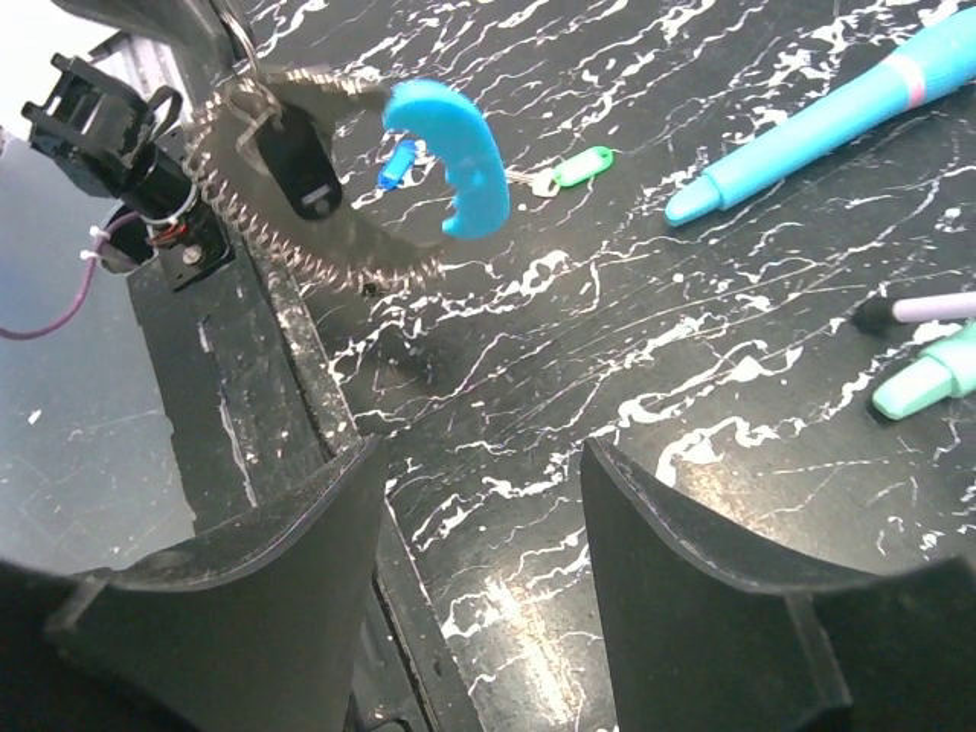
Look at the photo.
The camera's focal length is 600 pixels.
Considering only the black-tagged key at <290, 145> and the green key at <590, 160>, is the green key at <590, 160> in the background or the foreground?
The background.
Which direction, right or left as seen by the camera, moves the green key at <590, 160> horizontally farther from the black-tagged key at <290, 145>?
Right.
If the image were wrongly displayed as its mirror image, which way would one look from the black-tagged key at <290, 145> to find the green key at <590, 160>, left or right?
Left.
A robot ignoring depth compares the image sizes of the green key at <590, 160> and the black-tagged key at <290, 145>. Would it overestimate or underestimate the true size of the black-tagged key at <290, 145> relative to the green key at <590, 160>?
Overestimate.
